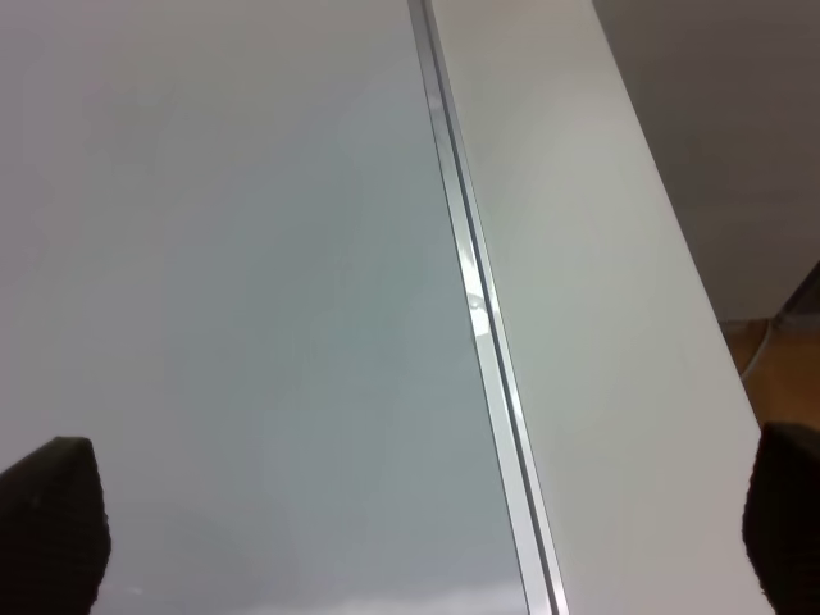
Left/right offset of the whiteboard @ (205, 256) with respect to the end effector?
Left by 113 mm.

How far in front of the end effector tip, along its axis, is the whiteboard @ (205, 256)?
Around 336 mm.

